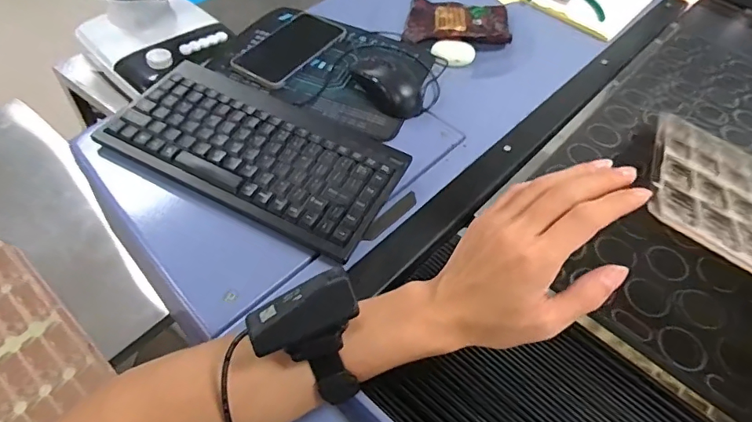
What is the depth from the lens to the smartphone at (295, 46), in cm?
63.6
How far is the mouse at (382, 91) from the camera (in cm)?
59.9
